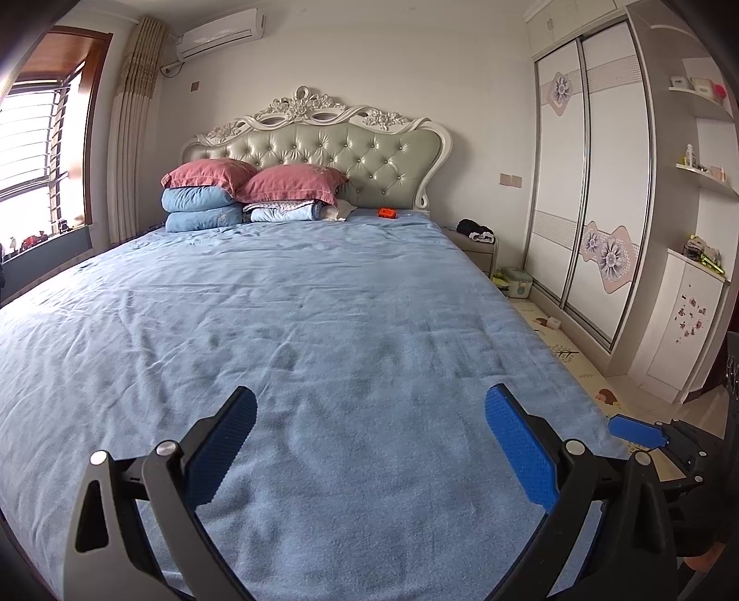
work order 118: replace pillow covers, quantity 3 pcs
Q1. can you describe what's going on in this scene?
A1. it's a bedroom with a big bed, some pillows and folded bedding piled near the headboard. there's a window with a curtain on the left, an air conditioner up on the wall, and a wardrobe and shelves on the right. parts of a gripper show at the bottom of the view.

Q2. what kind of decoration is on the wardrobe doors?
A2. they have purplish flower designs on them.

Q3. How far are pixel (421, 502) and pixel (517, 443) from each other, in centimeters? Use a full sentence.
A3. The direct distance between pixel (421, 502) and pixel (517, 443) works out to 15.2 centimetres.

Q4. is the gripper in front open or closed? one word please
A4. open

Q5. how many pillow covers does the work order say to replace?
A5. 3 pcs

